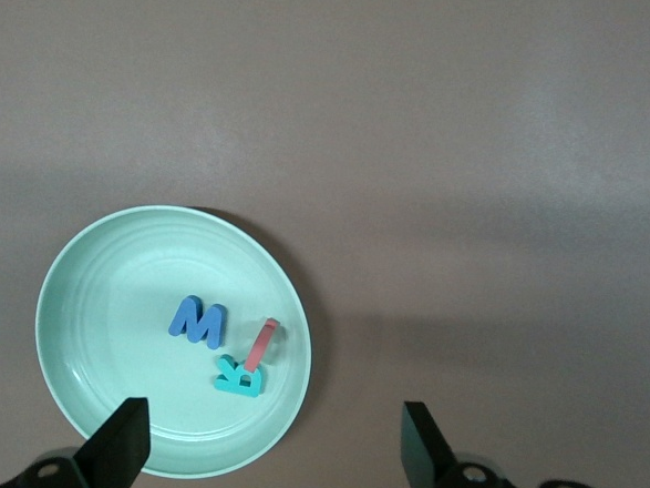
Calculate the gripper-frame translation, excluding approach, that aligns the gripper with the mint green plate at (114, 288). (Unit: millimetres) Use signs: + is right and up.
=> -131, 27
How far ahead along the tool axis is the mint green plate at (114, 288) from the TCP? (Unit: millimetres)
=> 157
